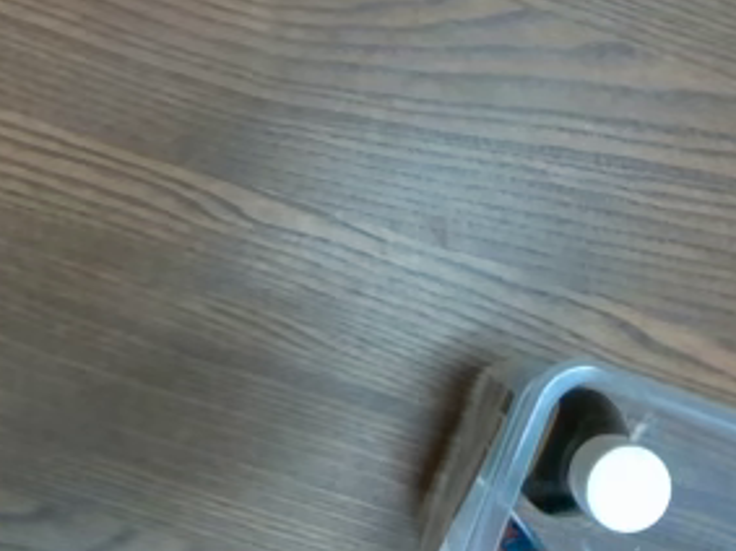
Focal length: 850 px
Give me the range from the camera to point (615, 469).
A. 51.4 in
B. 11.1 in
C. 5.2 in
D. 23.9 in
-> B
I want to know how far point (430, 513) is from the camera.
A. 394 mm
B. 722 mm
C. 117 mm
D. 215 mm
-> A
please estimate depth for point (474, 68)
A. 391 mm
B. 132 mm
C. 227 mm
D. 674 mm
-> A
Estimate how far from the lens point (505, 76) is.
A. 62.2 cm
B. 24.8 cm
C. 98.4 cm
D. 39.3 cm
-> D
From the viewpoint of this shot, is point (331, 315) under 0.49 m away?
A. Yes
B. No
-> A
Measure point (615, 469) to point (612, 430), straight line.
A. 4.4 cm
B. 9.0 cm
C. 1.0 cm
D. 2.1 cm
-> A
